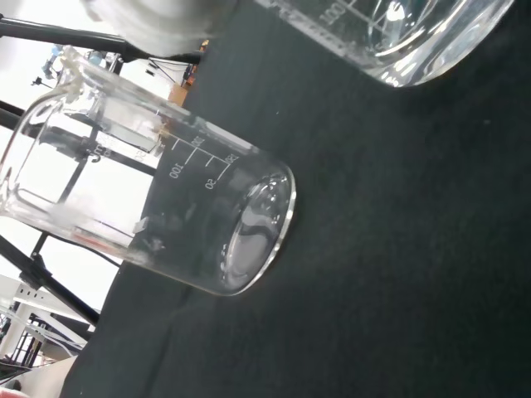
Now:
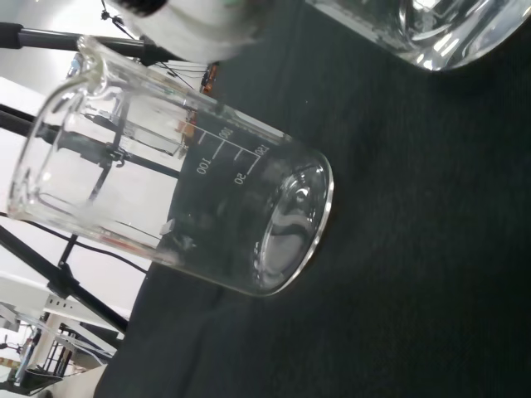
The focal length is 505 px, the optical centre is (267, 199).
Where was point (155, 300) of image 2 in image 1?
[126, 295]
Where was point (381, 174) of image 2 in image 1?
[338, 188]
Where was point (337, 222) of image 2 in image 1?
[296, 230]
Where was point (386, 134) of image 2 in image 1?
[345, 152]
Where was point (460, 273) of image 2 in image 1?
[394, 282]
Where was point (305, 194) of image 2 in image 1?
[272, 200]
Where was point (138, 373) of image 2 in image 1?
[106, 365]
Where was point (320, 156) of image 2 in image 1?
[285, 167]
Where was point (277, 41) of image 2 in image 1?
[258, 49]
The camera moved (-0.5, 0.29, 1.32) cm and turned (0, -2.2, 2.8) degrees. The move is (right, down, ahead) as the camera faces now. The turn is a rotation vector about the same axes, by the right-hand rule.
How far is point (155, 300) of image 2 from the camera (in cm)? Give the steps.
Same point in image 1: (126, 295)
Lens distortion: small
Corrected for the turn = (126, 295) rotated by (0, 2.2, -2.8) degrees = (151, 300)
Disparity in x = 151 - 155 = -4 px, too small to triangulate
Depth by eye ~ 38.4 cm
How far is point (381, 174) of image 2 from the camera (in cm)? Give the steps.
Same point in image 1: (338, 188)
Lens distortion: small
Corrected for the turn = (338, 188) rotated by (0, 2.2, -2.8) degrees = (357, 184)
Disparity in x = 357 - 381 = -24 px
Pixels from centre = 357 - 267 = 90 px
Depth = (focal length * move right - pixels from centre * move ahead) / disparity = (505 * (-0.5) - 90 * 1.32) / (-24) = (-252.5 - 118.8) / (-24) = -371.3 / (-24) = 15.5 cm
